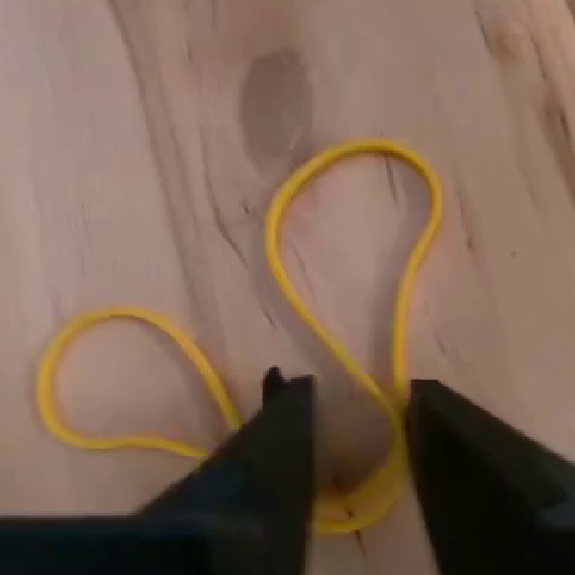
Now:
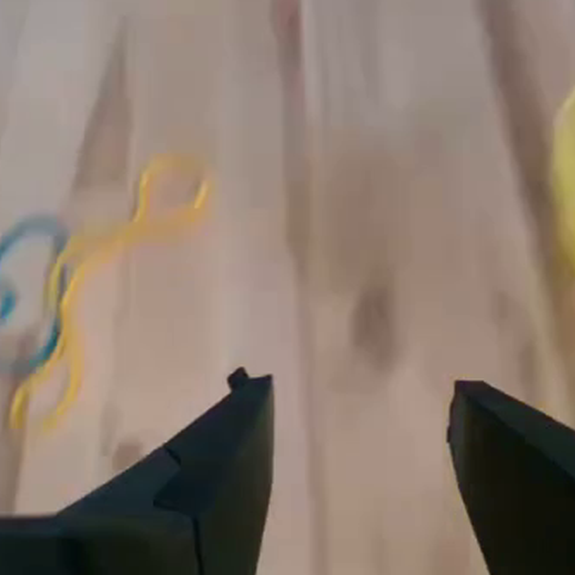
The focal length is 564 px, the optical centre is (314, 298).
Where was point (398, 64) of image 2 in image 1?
out of view
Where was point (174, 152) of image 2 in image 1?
out of view
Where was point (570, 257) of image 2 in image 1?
out of view
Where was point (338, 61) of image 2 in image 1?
out of view
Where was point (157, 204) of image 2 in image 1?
out of view
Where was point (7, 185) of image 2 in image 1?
out of view
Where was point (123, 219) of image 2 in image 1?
out of view
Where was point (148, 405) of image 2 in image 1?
out of view
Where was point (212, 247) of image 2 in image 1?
out of view
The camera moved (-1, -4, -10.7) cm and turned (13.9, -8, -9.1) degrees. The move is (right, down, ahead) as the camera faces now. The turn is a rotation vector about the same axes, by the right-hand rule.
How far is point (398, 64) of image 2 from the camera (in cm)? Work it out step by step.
Same point in image 1: out of view, so can't triangulate
Depth by eye ≈ 27.1 cm
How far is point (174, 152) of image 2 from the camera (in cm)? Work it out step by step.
Same point in image 1: out of view, so can't triangulate
Depth by eye ≈ 28.3 cm
